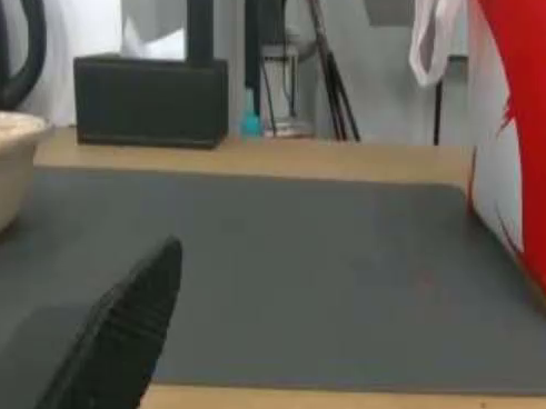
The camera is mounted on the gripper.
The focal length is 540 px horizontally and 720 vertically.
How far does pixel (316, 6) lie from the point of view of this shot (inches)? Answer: The camera is 111.4 inches from pixel (316, 6).
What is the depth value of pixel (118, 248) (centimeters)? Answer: Pixel (118, 248) sits about 48.8 centimeters away.
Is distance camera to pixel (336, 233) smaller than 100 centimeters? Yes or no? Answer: yes
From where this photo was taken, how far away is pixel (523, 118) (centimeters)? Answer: Close to 34.9 centimeters.
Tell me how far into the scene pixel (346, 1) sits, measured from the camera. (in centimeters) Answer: Around 322.7 centimeters.
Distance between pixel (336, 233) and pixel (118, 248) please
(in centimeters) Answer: I get 19.4 centimeters.
